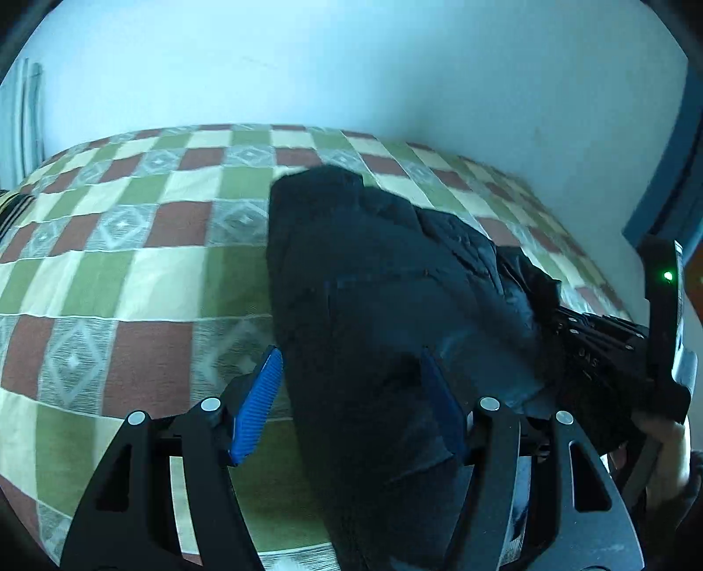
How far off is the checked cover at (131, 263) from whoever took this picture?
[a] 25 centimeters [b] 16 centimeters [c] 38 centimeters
a
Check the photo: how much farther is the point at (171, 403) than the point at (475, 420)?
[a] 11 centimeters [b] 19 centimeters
a
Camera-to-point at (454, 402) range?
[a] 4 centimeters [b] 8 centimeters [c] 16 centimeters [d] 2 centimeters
b
